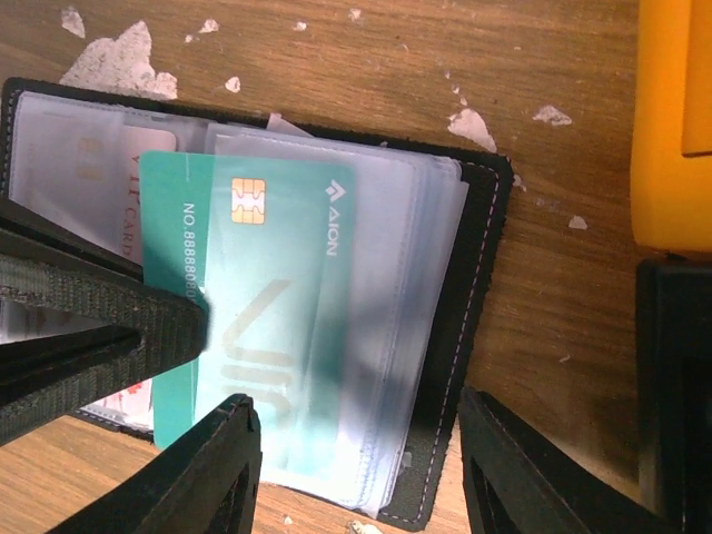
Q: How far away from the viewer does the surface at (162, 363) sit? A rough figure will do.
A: 11 cm
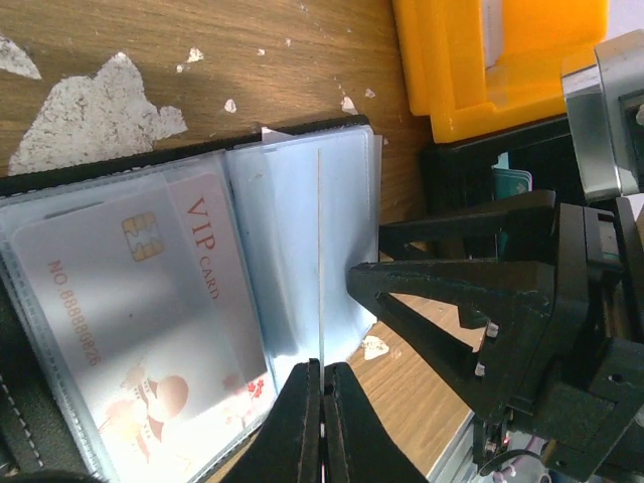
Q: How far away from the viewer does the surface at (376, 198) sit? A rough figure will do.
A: 18 cm
